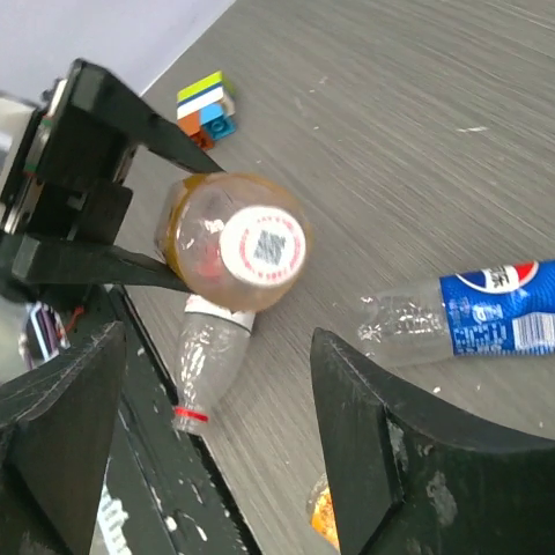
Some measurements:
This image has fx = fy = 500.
Between the Pepsi bottle seen at [544, 306] and the gold-labelled bottle seen at [234, 231], which has the larger pixel column number, counting from the image's left edge: the Pepsi bottle seen at [544, 306] or the gold-labelled bottle seen at [234, 231]? the Pepsi bottle
Explaining to a person looking back at the camera: is the gold-labelled bottle seen at [234, 231] on their left or right relative to the Pepsi bottle seen at [544, 306]? right
